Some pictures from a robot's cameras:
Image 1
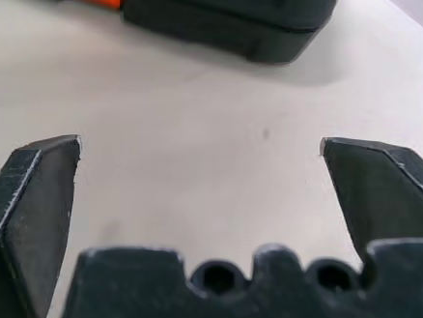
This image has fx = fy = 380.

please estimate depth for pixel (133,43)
Roughly 7.2 in
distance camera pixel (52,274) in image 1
Roughly 2.9 in
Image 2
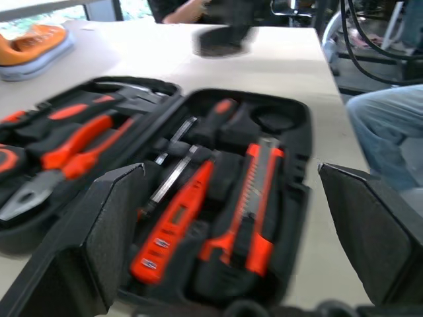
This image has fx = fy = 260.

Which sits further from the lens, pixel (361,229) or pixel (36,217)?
Pixel (36,217)
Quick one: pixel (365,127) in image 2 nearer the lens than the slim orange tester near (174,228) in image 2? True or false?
False
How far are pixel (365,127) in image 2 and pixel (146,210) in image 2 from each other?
Roughly 35.5 in
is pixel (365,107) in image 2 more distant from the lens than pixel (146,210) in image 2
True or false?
True
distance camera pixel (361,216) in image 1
Roughly 3.6 in
